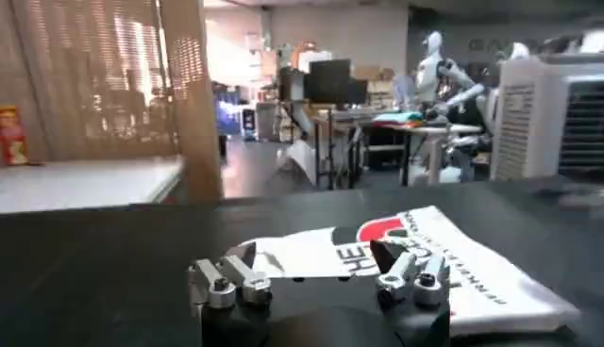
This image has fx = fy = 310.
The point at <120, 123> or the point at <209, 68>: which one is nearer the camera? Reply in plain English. Of the point at <120, 123> and the point at <209, 68>, the lower depth value goes to the point at <209, 68>.
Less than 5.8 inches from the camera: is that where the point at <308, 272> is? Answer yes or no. No.
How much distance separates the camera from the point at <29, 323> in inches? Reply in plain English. The depth of the point at <29, 323> is 12.8 inches.
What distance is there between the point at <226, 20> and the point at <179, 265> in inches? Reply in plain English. The real-world distance between the point at <226, 20> and the point at <179, 265> is approximately 275.6 inches.
